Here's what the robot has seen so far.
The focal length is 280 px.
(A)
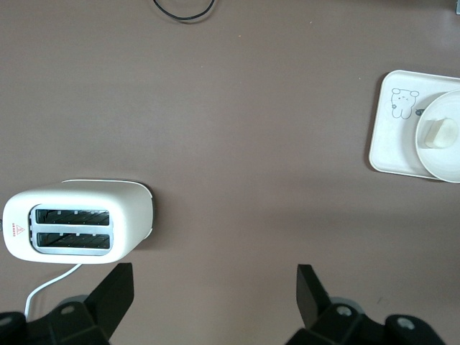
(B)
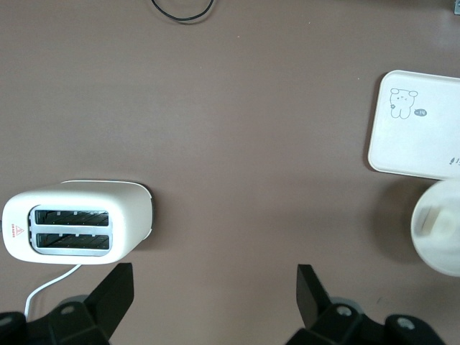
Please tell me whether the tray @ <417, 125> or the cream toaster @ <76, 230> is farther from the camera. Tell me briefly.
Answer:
Farther: the tray
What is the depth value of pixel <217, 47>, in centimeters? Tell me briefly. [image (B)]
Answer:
Estimated at 60.3 cm.
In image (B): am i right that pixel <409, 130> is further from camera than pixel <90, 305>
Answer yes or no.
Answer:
yes
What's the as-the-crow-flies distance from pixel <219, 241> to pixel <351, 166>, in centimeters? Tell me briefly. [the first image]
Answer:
34.4 cm
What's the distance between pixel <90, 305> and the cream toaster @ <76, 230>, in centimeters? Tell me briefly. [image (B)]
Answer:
Around 43.9 cm, point to point.
